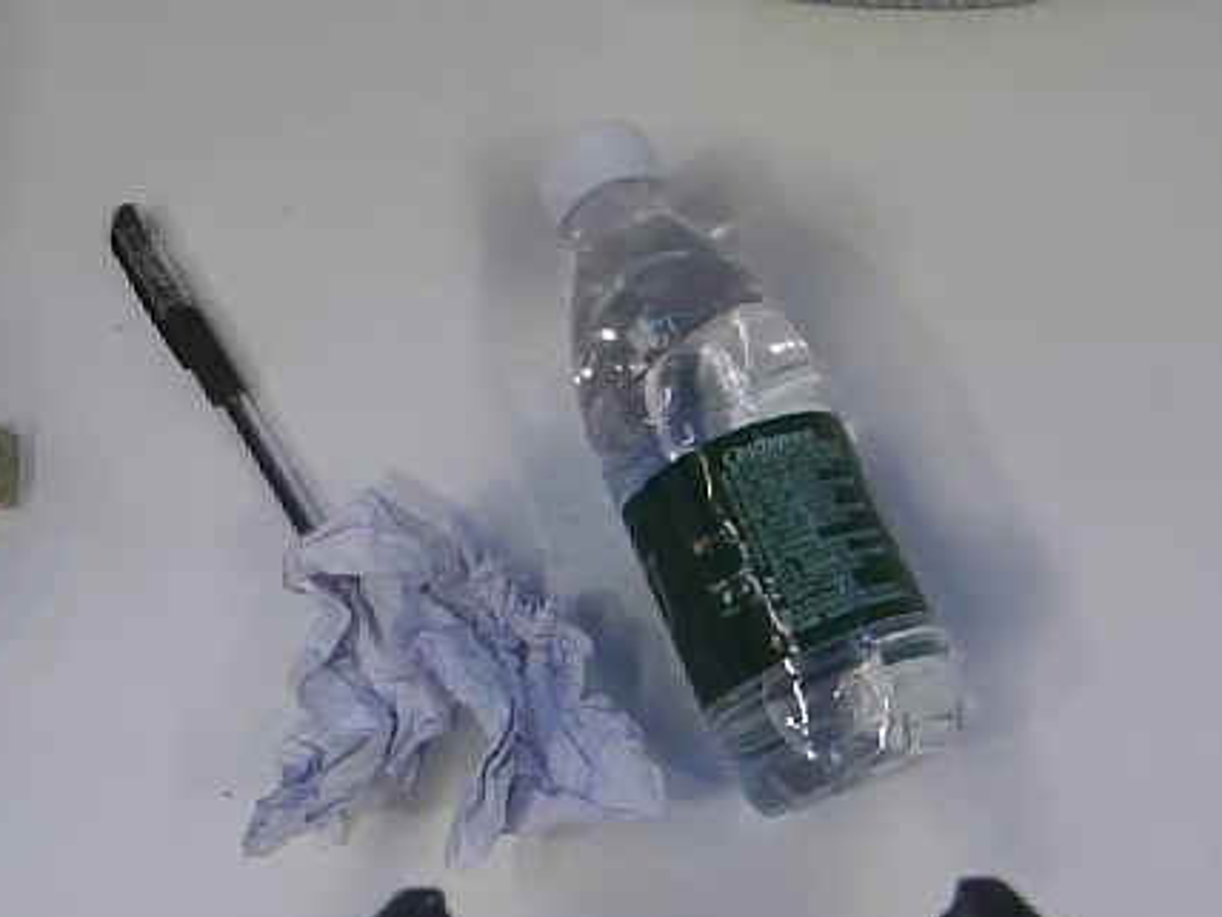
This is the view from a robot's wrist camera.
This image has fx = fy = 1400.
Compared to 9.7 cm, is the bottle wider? no
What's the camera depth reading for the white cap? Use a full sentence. The white cap sits 35.5 cm from the camera.
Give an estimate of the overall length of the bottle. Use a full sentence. At full length, the bottle measures close to 17.9 cm.
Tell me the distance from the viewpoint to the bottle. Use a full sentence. The bottle lies at roughly 30.9 cm from the camera.
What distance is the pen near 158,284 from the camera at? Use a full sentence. From the lens, the pen near 158,284 is about 40.3 cm away.
